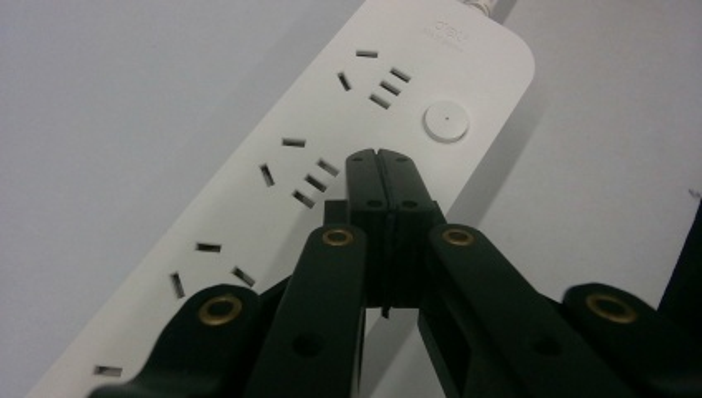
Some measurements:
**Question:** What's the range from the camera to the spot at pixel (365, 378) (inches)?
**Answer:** 5.0 in

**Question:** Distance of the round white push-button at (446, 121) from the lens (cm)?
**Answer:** 11.9 cm

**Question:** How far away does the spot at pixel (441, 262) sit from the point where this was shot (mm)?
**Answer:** 68 mm

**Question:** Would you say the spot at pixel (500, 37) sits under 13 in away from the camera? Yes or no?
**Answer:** yes

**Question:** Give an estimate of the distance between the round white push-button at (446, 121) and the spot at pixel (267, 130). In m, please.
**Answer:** 0.060 m

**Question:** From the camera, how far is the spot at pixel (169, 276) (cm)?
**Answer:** 10.7 cm

